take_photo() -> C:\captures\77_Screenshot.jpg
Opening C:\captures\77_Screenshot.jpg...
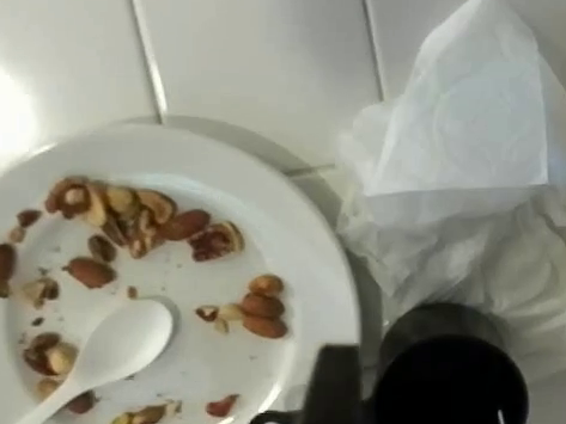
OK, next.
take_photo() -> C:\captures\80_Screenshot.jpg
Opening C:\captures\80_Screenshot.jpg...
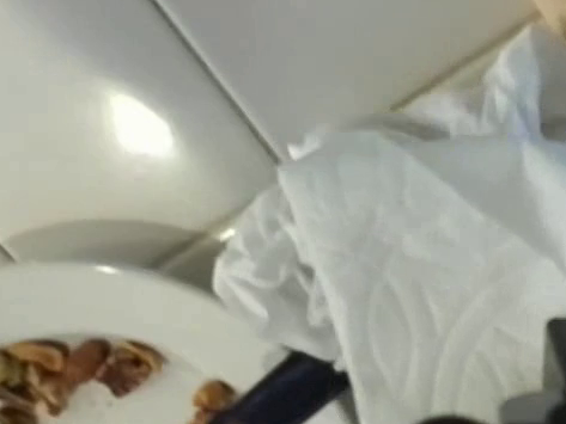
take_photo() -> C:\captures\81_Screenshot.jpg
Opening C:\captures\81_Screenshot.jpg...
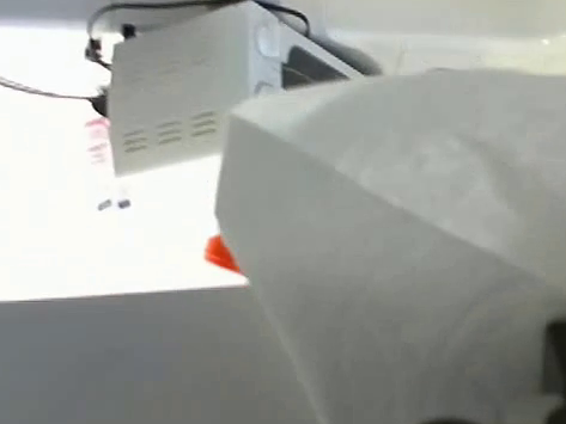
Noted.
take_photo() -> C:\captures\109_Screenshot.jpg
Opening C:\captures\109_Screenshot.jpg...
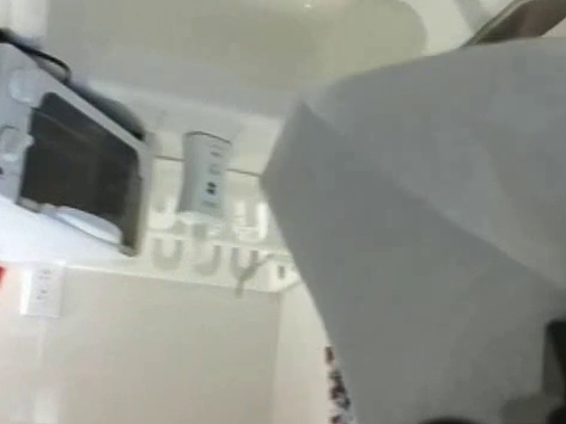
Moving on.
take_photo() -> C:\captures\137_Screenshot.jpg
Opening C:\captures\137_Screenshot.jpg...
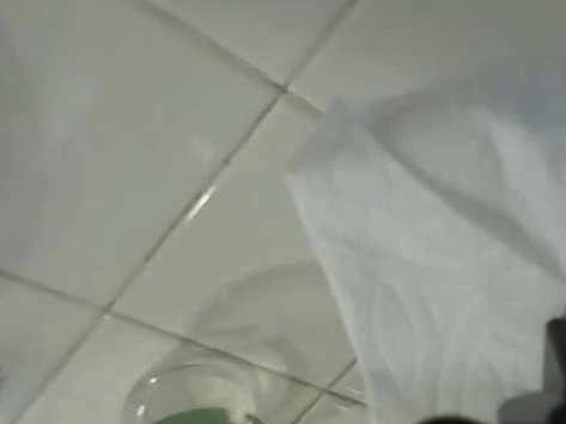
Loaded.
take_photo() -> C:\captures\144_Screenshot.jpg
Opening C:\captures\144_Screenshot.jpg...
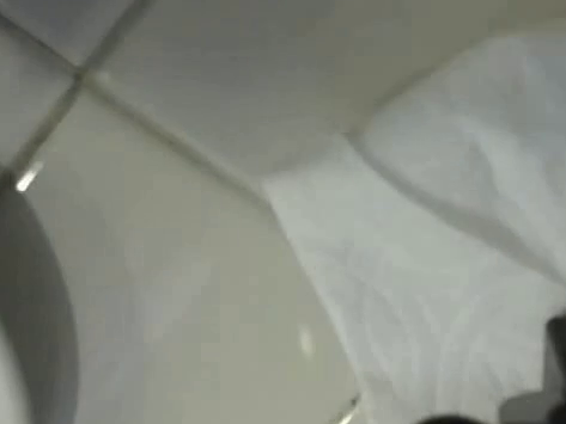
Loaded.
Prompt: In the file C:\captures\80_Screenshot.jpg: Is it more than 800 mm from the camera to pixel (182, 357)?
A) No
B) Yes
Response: A

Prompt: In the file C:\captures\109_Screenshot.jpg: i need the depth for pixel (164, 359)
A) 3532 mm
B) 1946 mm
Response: B

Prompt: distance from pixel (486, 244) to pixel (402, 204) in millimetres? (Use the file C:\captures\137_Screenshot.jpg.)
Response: 19 mm

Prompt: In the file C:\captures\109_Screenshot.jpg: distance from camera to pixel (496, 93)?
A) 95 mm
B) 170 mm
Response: B

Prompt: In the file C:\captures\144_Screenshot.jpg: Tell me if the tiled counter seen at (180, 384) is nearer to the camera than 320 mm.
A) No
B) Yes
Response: B

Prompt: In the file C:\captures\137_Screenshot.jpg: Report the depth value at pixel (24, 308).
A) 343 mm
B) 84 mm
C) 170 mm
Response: A

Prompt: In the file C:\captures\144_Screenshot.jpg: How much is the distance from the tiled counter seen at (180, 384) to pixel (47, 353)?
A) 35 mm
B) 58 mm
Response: A

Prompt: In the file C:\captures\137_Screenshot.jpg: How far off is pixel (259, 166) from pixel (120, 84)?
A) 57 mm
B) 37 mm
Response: A

